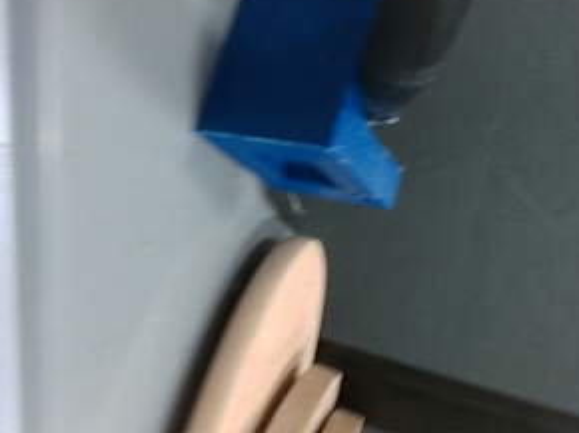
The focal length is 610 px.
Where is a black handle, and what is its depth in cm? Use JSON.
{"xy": [420, 24], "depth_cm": 10.0}
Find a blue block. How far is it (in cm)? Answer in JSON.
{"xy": [300, 84], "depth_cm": 14.3}
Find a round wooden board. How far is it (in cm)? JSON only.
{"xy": [270, 344], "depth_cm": 20.1}
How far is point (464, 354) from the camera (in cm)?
43.2
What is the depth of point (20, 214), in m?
0.103
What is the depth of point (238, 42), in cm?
15.5
